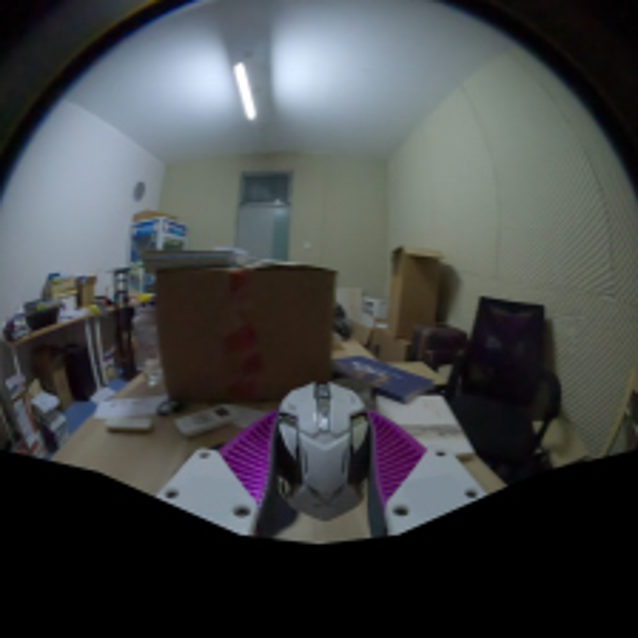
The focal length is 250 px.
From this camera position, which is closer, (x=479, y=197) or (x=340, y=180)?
(x=479, y=197)

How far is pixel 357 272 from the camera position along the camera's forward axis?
384.6cm

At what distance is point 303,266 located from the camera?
536 millimetres

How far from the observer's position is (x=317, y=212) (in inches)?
143.79

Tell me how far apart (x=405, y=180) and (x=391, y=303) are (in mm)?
1880

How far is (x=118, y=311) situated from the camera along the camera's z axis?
6.387 feet

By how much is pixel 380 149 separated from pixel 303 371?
12.968ft

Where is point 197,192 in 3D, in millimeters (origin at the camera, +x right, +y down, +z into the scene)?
(-2030, -2110, 3413)

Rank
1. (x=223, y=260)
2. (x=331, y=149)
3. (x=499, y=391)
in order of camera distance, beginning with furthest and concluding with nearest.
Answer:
(x=331, y=149) > (x=499, y=391) > (x=223, y=260)

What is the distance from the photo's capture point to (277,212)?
3.618m

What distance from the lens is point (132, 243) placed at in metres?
2.743

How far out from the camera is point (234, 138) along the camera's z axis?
278.4cm

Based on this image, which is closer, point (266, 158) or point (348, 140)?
point (348, 140)

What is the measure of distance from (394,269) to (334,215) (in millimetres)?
1817

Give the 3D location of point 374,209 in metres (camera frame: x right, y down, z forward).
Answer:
(0.894, -1.767, 3.704)

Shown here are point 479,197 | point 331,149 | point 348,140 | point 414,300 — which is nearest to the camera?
point 479,197

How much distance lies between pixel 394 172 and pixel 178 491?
13.764 feet

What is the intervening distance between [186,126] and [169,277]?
3375 millimetres

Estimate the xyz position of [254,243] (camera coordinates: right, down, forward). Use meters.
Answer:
(-1.002, -1.165, 3.672)

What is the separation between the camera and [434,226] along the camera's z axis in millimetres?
2310

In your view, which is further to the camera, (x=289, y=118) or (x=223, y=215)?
(x=223, y=215)

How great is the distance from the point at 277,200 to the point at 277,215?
0.242 metres

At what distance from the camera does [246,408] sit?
0.529 m
